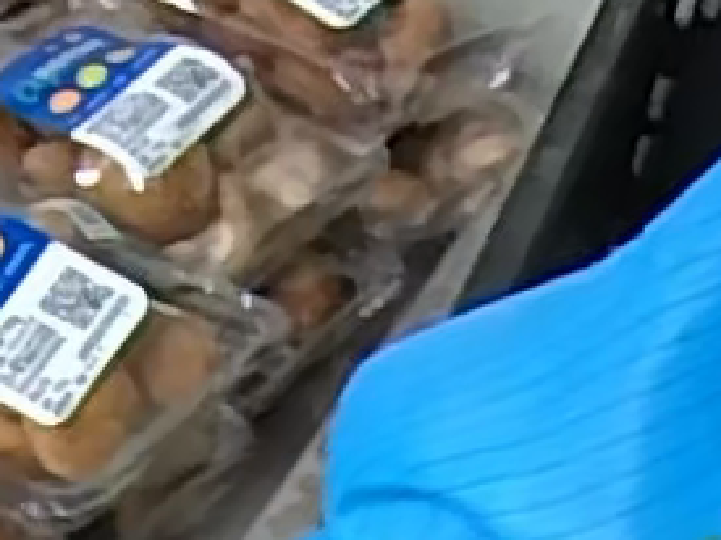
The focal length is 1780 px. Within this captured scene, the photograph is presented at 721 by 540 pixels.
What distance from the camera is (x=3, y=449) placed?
1.889 ft

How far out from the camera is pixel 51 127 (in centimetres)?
72.0

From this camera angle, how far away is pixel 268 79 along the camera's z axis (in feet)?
2.561

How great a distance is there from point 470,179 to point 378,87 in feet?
0.365

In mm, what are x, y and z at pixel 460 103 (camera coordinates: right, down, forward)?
(46, -79, 866)

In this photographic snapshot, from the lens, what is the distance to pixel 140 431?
59.7cm

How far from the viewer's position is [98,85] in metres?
0.718

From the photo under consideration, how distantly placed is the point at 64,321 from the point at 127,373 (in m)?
0.032

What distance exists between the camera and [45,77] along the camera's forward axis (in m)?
0.732

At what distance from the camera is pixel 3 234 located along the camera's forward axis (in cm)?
60.8

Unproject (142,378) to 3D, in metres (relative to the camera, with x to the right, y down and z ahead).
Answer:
(-0.075, 0.038, 0.616)

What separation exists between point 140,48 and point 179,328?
0.161m

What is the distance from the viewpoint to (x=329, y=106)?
2.568ft

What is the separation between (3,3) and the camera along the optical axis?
847mm

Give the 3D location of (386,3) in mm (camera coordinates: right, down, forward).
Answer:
(11, -118, 805)
